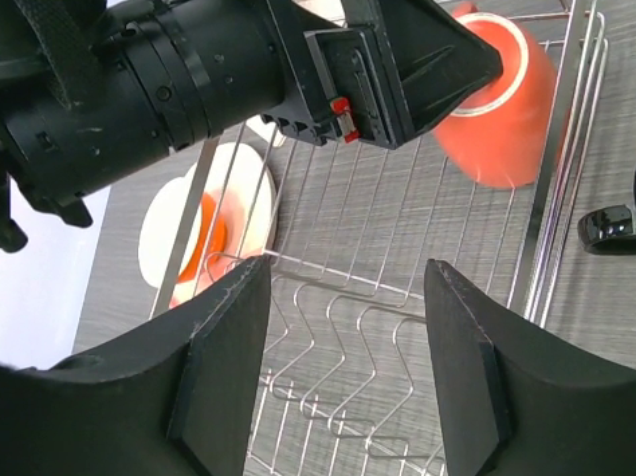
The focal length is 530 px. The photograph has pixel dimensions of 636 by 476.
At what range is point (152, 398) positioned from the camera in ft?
0.21

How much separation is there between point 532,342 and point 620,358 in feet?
0.86

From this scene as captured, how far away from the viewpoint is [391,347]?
411mm

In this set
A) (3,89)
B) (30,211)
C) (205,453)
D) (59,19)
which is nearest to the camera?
(205,453)

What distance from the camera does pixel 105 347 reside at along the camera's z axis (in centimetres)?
8.5

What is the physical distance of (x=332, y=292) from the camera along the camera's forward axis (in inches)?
18.42

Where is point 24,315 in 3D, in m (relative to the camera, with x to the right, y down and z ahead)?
(-0.422, 0.111, 0.793)

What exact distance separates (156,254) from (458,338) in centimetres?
51.7

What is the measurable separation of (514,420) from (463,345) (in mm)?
30

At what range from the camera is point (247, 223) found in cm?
51.5

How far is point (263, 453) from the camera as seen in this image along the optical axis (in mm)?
485

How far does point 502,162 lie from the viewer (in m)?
0.31

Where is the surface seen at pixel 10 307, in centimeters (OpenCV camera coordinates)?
(-43.5, 9.8, 78.0)

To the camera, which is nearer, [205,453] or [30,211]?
[205,453]

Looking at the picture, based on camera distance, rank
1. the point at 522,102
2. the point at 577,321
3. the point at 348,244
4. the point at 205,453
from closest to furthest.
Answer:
the point at 205,453, the point at 522,102, the point at 577,321, the point at 348,244

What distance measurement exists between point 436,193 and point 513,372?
0.35m

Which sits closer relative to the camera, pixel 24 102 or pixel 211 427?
pixel 211 427

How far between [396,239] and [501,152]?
145 millimetres

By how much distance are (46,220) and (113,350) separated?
0.82 meters

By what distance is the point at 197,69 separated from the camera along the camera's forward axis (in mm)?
201

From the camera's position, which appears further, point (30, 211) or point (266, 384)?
point (30, 211)

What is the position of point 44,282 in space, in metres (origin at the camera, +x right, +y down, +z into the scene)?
(-0.403, 0.064, 0.809)

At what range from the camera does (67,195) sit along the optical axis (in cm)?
20.4
